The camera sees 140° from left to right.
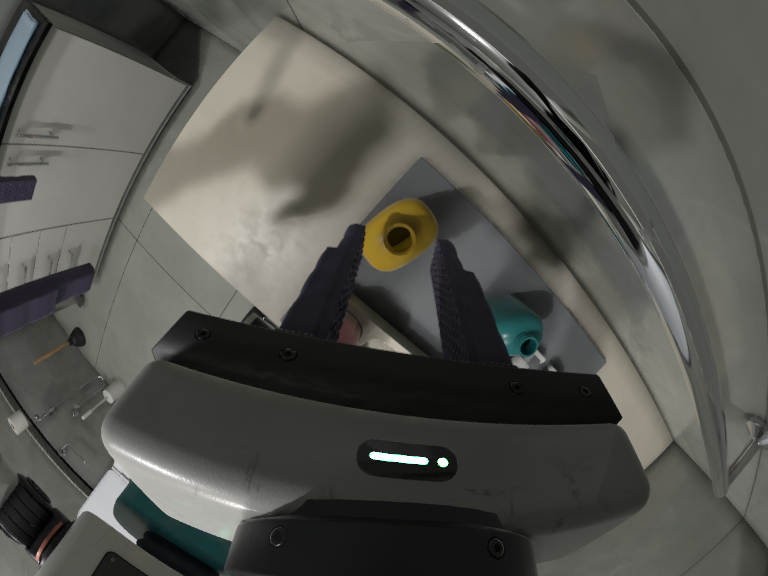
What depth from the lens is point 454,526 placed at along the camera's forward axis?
0.116 ft

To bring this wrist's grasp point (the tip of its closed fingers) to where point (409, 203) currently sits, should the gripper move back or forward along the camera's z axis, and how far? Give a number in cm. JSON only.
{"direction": "forward", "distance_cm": 3.5}

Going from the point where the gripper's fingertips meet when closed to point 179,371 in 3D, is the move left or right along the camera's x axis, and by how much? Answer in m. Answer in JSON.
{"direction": "left", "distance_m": 0.056}

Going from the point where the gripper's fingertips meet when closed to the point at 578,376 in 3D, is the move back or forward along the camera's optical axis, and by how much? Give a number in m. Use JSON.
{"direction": "back", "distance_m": 0.126}

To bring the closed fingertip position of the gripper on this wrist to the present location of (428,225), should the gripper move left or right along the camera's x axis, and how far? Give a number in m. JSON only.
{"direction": "right", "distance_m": 0.025}

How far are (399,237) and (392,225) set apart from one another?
0.542 ft

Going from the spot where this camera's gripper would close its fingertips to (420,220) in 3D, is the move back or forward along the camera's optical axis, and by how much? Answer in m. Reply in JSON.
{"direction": "forward", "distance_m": 0.033}

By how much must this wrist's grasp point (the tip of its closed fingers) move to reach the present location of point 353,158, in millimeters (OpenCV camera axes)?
(-48, -137, 165)

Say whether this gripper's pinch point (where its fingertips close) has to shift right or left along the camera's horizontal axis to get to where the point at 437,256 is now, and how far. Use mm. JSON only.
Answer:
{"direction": "right", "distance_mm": 23}

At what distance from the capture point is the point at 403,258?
0.808 ft

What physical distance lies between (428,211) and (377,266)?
61 millimetres

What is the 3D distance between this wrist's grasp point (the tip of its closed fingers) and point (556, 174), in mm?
152

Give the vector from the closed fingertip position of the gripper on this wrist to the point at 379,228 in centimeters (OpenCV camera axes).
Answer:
(-1.3, -2.0, 3.4)

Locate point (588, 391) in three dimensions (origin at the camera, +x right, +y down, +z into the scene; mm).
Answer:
(59, 30, 74)

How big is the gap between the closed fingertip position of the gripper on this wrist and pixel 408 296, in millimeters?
207

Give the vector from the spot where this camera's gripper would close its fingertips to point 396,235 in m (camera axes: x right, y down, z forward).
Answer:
(0.006, -0.039, 0.179)

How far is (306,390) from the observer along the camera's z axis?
0.06 meters

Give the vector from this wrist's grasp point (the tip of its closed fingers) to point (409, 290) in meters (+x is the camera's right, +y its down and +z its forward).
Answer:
(0.023, 0.029, 0.200)

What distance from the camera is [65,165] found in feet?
2.04
